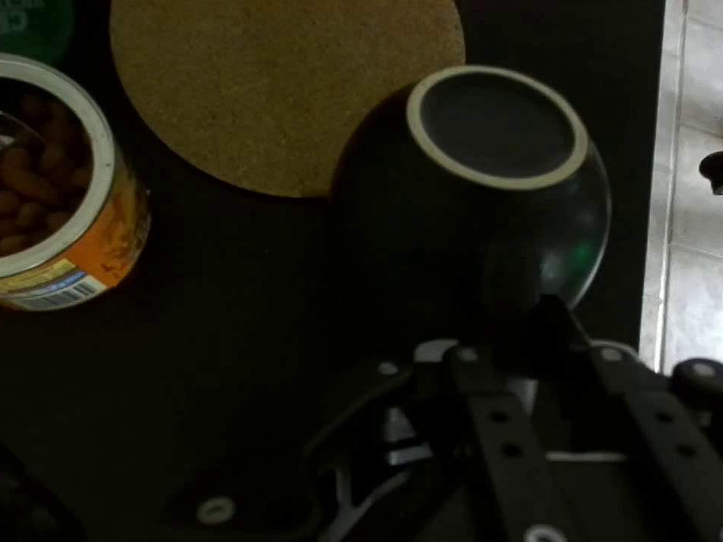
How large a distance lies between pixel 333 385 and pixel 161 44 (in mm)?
237

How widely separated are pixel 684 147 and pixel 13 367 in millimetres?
1578

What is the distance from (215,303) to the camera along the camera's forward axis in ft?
0.878

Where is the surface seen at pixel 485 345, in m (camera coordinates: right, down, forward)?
(0.031, 0.018, 0.135)

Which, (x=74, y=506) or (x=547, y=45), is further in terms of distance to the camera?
(x=547, y=45)

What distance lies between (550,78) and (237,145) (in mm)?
192

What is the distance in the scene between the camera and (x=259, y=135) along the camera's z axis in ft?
0.924

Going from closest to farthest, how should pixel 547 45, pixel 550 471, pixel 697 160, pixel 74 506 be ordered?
pixel 550 471, pixel 74 506, pixel 547 45, pixel 697 160

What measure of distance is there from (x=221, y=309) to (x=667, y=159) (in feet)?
4.769

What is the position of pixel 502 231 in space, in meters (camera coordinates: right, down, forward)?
(0.034, -0.009, 0.130)

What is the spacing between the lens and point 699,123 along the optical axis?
56.41 inches

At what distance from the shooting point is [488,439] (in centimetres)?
8.9

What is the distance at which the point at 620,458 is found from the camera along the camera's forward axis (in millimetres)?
93

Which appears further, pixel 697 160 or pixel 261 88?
pixel 697 160

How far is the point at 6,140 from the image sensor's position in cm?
22.8

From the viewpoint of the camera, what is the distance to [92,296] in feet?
0.829

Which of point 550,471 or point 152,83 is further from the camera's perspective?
point 152,83

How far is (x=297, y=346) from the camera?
10.50 inches

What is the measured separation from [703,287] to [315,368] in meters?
1.344

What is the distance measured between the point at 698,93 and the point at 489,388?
1708 mm

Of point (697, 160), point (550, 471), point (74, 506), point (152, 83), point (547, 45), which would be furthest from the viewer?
point (697, 160)

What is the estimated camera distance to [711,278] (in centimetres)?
130.5

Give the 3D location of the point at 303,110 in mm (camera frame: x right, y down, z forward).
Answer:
(-29, -82, 287)
